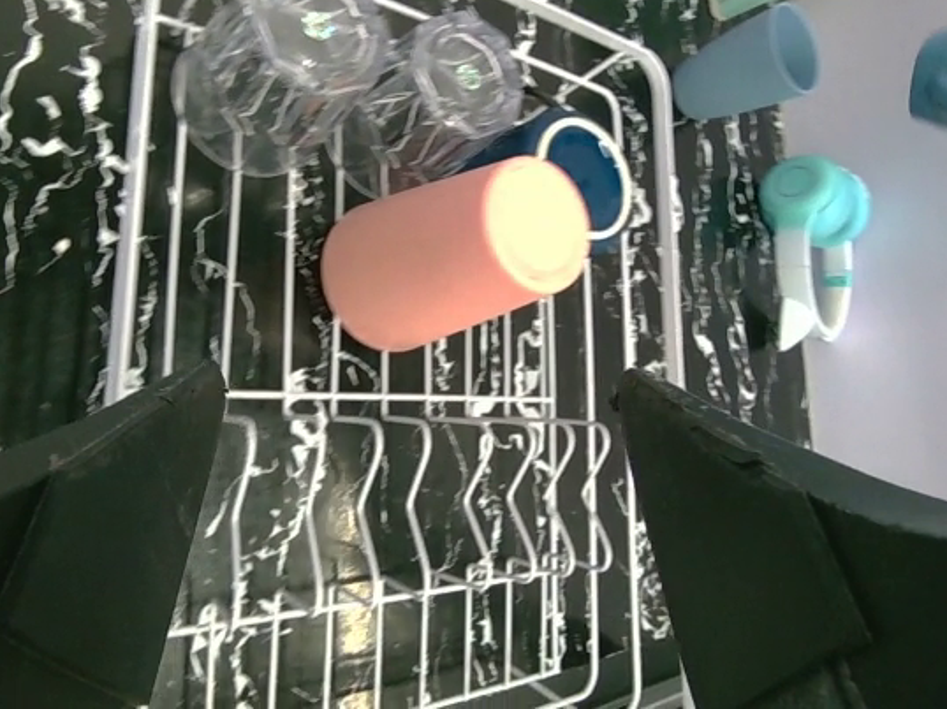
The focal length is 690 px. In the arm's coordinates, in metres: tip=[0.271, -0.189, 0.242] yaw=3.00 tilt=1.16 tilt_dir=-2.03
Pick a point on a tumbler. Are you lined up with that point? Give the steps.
Tumbler: at (456, 255)
Where the gripper would land if lowered vertically: (152, 402)
Offset right in the picture ≈ 0.087 m
Offset up in the picture ≈ 0.061 m
Picture right, in the arm's axes = (cos(yaw), sin(yaw)) = (cos(3.00), sin(3.00)) = (-0.990, 0.141)
Picture up, in the arm's axes = (-sin(yaw), cos(yaw)) = (-0.141, -0.990)
Move = offset right * picture right + offset up * picture up = 0.087 * (-0.990, 0.141) + 0.061 * (-0.141, -0.990) = (-0.095, -0.048) m
Goal = tip + move = (0.271, -0.189) + (-0.095, -0.048) = (0.176, -0.237) m
Length of the move = sqrt((-0.095)^2 + (-0.048)^2) = 0.106 m
Lined up (within 0.02 m)? 0.106 >= 0.02, so no
